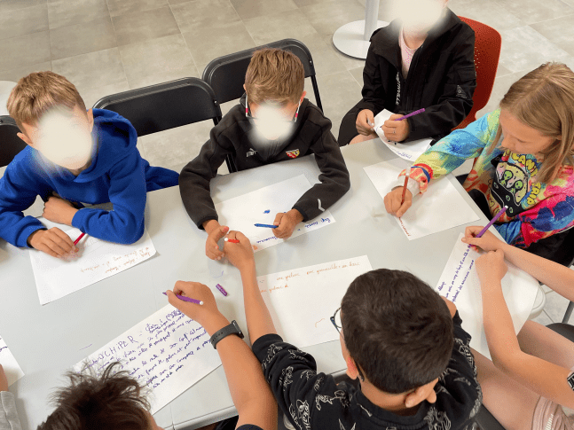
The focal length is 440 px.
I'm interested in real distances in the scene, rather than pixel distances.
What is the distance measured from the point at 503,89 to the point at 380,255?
2134 millimetres

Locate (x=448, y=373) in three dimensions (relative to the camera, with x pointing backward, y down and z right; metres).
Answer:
(-0.86, 0.31, 0.31)

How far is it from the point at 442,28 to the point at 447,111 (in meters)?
0.28

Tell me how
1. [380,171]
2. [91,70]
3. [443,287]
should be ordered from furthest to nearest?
[91,70] → [380,171] → [443,287]

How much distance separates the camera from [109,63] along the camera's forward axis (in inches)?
124

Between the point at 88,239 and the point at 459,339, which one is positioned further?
the point at 88,239

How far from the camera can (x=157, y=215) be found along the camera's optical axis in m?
1.26

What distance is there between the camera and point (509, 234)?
1.31 metres

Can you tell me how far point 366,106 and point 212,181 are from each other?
0.81 meters

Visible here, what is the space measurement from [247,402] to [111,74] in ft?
9.19

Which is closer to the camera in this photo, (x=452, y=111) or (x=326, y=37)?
(x=452, y=111)

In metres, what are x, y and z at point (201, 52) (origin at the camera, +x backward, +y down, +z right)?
(-3.18, -1.16, -0.61)

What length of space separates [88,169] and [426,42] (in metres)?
1.19

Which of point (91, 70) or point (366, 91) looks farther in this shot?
point (91, 70)

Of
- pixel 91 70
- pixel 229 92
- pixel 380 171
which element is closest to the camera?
pixel 380 171

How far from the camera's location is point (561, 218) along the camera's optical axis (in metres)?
1.20

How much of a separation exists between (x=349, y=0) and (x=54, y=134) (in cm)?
304

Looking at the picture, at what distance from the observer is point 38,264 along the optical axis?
1.15m

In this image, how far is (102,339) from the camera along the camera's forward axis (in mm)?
1008

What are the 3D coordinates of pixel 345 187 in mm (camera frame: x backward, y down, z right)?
(-1258, -78, 167)

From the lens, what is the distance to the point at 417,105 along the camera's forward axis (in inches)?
68.3

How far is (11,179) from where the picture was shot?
1253 mm

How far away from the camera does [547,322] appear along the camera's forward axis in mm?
1750
